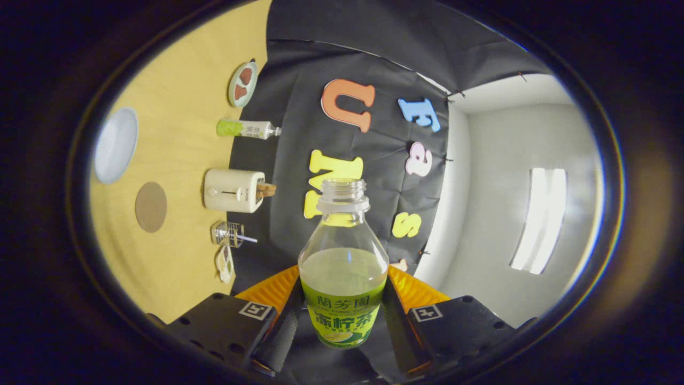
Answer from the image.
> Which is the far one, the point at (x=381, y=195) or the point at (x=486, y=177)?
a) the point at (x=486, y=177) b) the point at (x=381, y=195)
a)
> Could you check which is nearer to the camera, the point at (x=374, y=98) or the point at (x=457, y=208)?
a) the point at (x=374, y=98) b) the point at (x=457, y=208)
a)
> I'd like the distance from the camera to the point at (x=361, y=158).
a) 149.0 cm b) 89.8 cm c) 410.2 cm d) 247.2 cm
b)
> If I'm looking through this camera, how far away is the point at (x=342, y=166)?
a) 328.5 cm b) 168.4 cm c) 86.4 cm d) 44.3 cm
c)
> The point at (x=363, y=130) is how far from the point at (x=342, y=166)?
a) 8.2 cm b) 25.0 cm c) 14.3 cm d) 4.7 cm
b)
